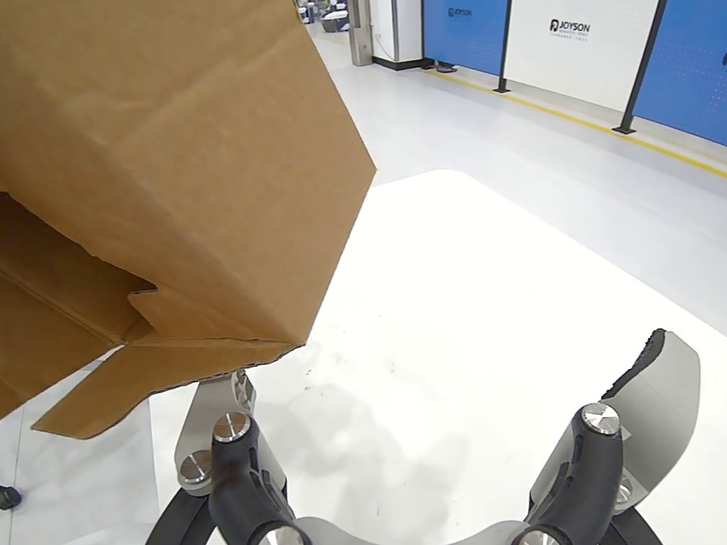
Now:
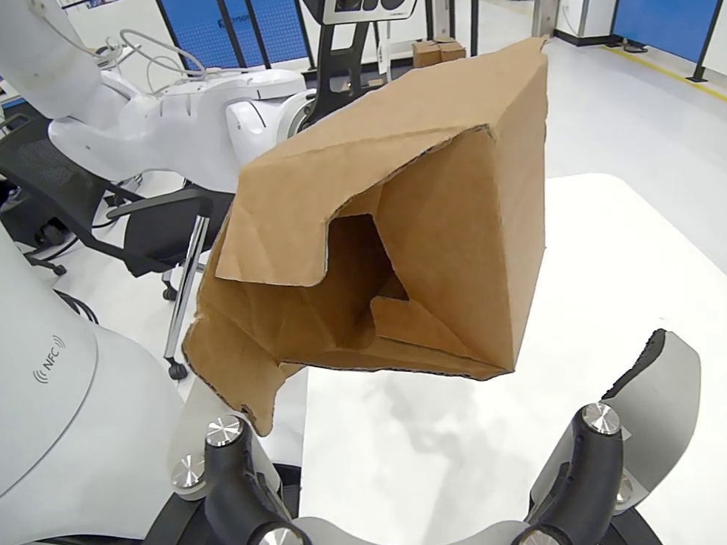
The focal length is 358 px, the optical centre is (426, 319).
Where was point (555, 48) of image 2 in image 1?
[377, 73]
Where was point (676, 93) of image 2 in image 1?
[487, 103]
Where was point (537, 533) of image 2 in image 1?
on the gripper
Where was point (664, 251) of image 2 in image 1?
[519, 228]
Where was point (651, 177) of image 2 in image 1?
[488, 177]
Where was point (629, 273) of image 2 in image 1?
[494, 255]
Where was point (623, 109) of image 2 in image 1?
[449, 122]
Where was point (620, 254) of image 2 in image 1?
[482, 239]
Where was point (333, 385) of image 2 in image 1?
hidden
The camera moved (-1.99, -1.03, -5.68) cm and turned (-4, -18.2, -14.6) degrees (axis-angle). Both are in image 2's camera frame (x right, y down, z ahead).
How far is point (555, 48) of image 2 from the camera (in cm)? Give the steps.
In image 1: (377, 73)
Lens distortion: too large to triangulate
Depth ~ 367.1 cm
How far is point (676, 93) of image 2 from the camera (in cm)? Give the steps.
In image 1: (487, 103)
Lens distortion: too large to triangulate
Depth ~ 261.3 cm
